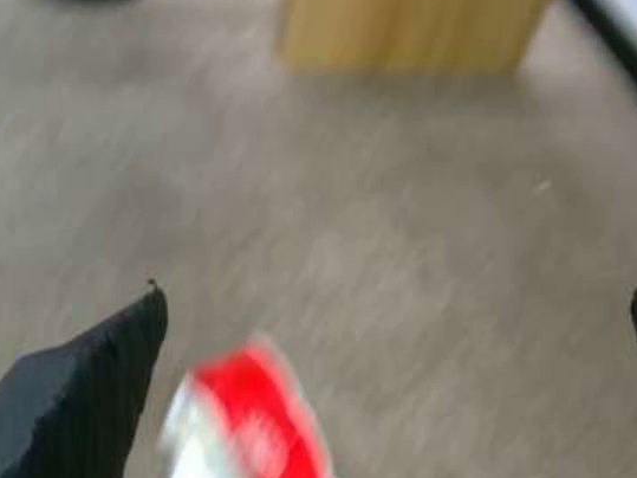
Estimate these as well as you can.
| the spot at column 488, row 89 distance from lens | 74cm |
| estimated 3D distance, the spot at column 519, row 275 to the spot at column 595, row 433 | 14cm |
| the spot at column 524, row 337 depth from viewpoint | 52cm |
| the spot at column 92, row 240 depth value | 46cm |
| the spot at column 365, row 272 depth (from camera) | 51cm |
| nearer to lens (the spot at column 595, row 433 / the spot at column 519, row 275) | the spot at column 595, row 433 |
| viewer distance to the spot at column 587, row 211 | 66cm |
